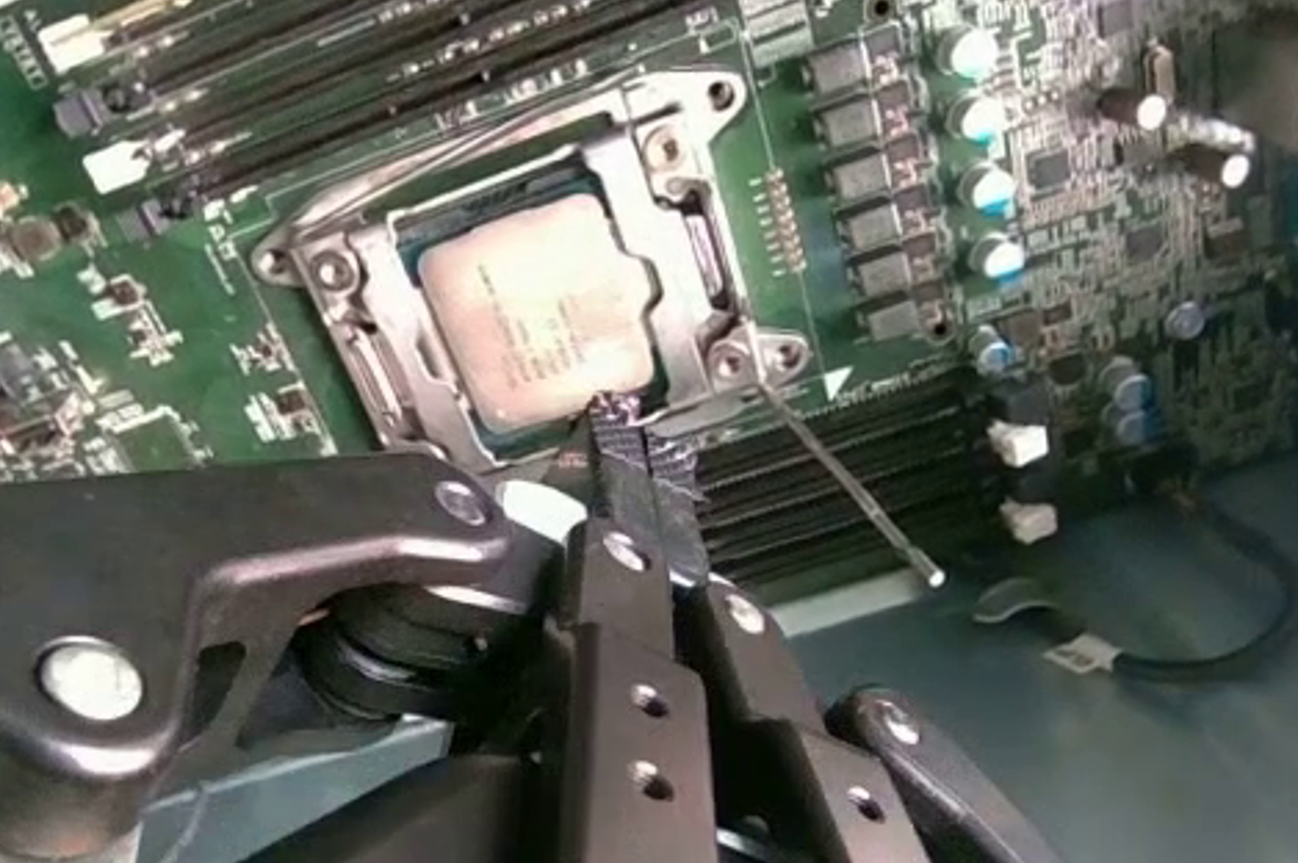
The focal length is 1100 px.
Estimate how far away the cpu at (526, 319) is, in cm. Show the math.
Real size ≈ 4.3 cm
Endpoints: (450, 350), (645, 272)
Size in pixels = √((645 − 450)² + (350 − 272)²) = 210 px
Distance from the camera = focal length × real size ÷ size in pixels = 1100 × 4.3 ÷ 210 = 22.5 cm
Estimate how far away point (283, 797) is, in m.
0.280
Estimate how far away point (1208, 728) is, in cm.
20.1
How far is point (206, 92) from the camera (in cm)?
20.4
